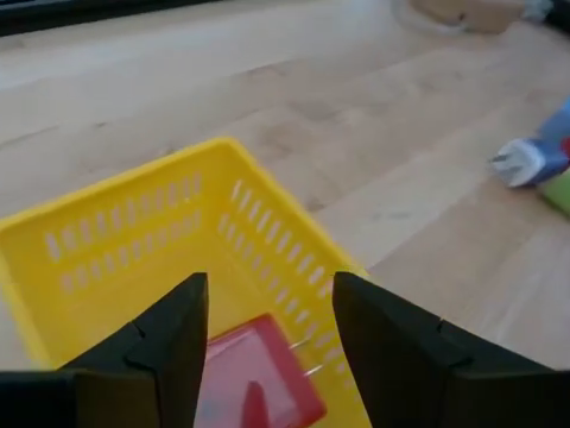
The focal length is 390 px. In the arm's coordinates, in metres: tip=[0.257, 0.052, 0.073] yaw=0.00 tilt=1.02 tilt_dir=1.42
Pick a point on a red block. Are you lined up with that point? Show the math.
Red block: pixel (254, 379)
Spot straight below the gripper: (227, 346)
Error right in the picture ~ 0.010 m
Error up in the picture ~ -0.011 m
Picture right, in the arm's axes = (cos(yaw), sin(yaw)) = (cos(0.00), sin(0.00)) = (1.000, 0.000)
Picture up, in the arm's axes = (-sin(yaw), cos(yaw)) = (0.000, 1.000)
Move = error right * picture right + error up * picture up = 0.010 * (1.000, 0.000) + (-0.011) * (0.000, 1.000) = (0.010, -0.011) m
Target = tip + move = (0.257, 0.052) + (0.010, -0.011) = (0.267, 0.041) m
Distance to move = sqrt(0.010**2 + (-0.011)**2) = 0.015 m
Lined up (within 0.02 m)? 0.015 < 0.02, so yes
